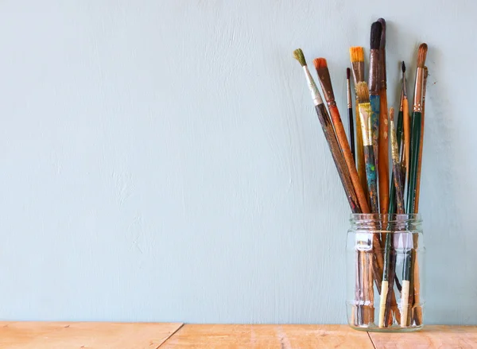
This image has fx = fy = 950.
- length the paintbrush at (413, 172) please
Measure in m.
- close to 0.304m
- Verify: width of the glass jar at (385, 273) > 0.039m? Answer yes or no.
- Yes
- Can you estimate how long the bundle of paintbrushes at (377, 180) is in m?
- It's 0.326m long.
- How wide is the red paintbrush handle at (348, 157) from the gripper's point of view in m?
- Around 0.009m across.
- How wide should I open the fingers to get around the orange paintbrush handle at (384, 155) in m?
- Around 0.009m, I'd say.
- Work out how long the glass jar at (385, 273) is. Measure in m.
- around 0.122m
